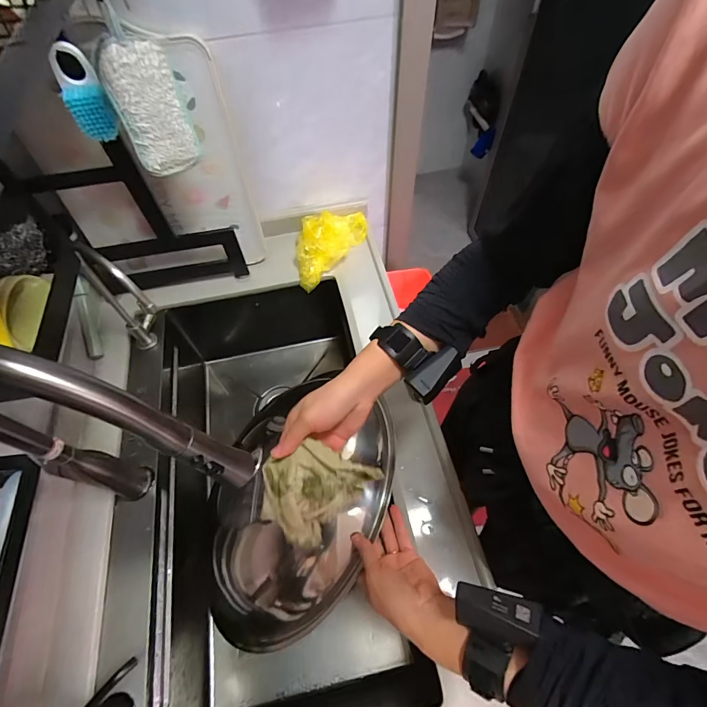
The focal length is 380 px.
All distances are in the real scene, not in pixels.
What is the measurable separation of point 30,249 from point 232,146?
36.5cm

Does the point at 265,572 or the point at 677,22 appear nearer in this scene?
the point at 677,22

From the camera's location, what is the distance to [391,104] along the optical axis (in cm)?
70.9

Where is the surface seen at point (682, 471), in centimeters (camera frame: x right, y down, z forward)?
(18.8, 6.7, 21.9)

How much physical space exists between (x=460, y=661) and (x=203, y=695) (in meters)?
0.520

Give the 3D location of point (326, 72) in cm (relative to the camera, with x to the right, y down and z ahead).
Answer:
(-4.5, -46.2, 62.9)

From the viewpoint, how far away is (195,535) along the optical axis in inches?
30.93

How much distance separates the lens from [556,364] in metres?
0.337

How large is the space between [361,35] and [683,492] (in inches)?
28.07

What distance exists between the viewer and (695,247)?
200mm

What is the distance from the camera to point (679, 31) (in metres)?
0.191

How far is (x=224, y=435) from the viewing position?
3.198 ft

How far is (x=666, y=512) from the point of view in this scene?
0.225 meters

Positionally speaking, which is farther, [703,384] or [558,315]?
[558,315]

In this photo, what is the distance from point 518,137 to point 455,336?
150.9 centimetres

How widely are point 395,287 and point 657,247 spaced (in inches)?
30.00

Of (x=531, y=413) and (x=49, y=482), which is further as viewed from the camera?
(x=49, y=482)

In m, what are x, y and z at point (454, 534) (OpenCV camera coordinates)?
(0.147, 0.262, 0.553)

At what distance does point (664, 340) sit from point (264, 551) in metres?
0.537

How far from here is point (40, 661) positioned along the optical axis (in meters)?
0.463

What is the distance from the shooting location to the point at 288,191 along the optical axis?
0.782 m

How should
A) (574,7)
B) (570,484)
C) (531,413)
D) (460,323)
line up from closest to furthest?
1. (570,484)
2. (531,413)
3. (460,323)
4. (574,7)

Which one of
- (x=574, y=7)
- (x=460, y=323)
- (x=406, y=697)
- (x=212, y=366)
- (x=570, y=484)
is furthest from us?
(x=574, y=7)
